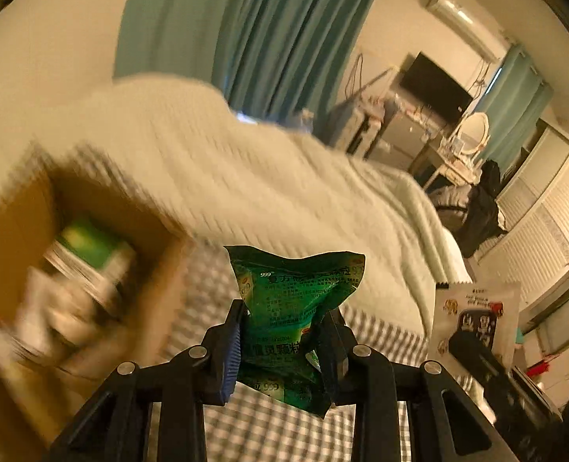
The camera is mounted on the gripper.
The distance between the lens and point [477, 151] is 188.2 cm.
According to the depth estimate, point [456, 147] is 189.4 cm from the camera.
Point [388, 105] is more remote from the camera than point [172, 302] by 161.3 cm.
